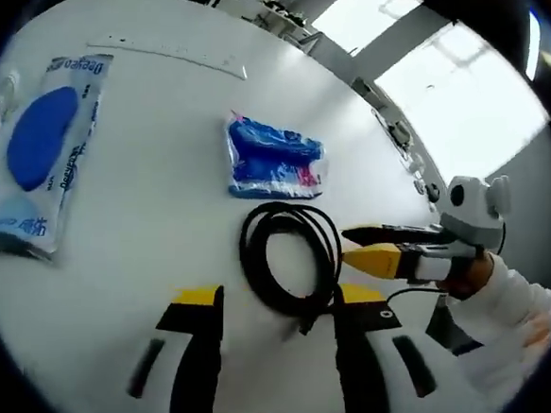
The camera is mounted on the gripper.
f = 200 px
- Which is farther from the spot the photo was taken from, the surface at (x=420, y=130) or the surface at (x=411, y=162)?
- The surface at (x=420, y=130).
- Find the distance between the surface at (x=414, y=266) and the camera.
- 12.8 centimetres.
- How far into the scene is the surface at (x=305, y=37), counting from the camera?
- 221.8 centimetres.
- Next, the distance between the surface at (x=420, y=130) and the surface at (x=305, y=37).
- 217.6 centimetres.
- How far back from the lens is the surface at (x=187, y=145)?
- 17.0 centimetres.
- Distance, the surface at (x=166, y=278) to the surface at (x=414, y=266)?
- 18.5 centimetres.
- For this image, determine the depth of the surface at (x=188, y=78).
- 20.8 centimetres.
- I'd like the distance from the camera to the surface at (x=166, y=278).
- 11.5 centimetres.
